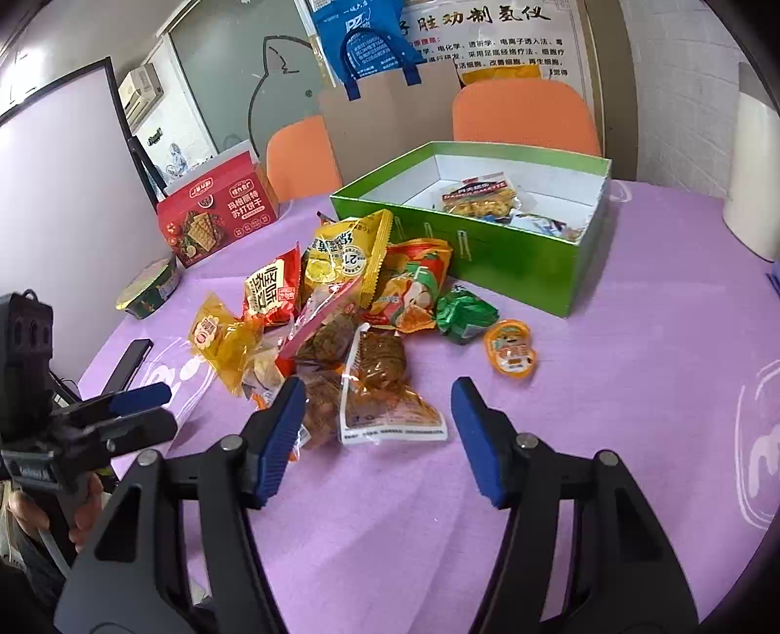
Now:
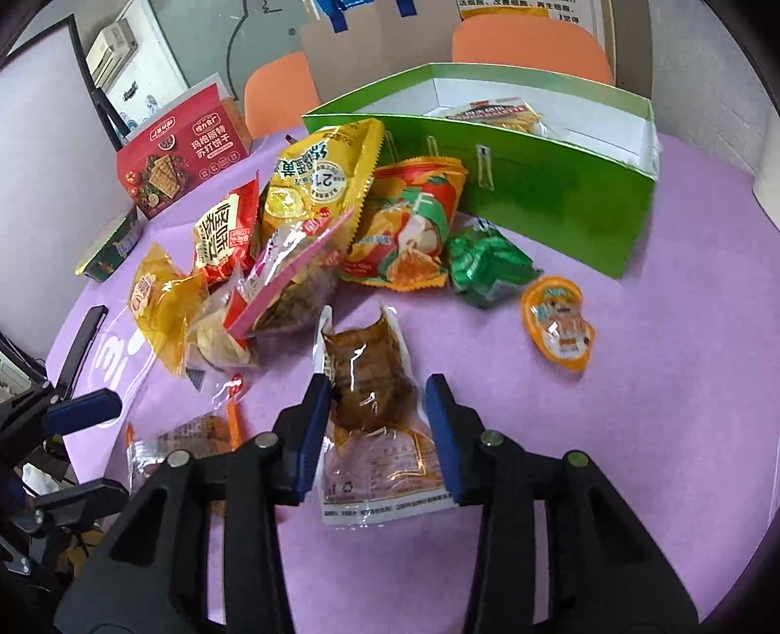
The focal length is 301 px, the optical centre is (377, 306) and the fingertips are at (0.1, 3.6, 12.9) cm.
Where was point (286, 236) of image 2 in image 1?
[321, 295]
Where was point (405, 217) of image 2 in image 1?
[409, 283]
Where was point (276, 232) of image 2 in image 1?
[313, 292]
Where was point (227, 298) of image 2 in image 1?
[282, 340]
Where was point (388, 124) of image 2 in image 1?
[396, 212]
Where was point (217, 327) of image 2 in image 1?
[271, 360]
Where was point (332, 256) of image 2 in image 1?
[350, 307]
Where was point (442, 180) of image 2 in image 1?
[434, 256]
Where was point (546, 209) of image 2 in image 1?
[511, 271]
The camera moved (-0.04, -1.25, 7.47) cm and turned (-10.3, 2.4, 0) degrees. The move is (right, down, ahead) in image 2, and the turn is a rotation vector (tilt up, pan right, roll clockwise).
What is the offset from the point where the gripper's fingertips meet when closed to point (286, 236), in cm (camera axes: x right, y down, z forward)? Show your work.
In image 1: (321, 295)
Lens distortion: too large to triangulate
Depth ≈ 13.9 cm
Right of the camera ≈ -4.4 cm
Down from the camera ≈ -3.4 cm
From the fingertips = (right, down, depth) - fingertips = (-4.4, -3.4, 13.9) - (0.1, 3.6, 12.9) = (-4.5, -7.0, 1.0) cm
Would closing now pinch that exact spot? no
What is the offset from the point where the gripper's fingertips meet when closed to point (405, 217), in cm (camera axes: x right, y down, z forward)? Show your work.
In image 1: (409, 283)
Lens distortion: too large to triangulate
Depth ≈ 15.6 cm
Right of the camera ≈ 1.5 cm
Down from the camera ≈ -4.8 cm
From the fingertips = (right, down, depth) - fingertips = (1.5, -4.8, 15.6) - (0.1, 3.6, 12.9) = (1.4, -8.4, 2.7) cm
Would closing now pinch that exact spot? no
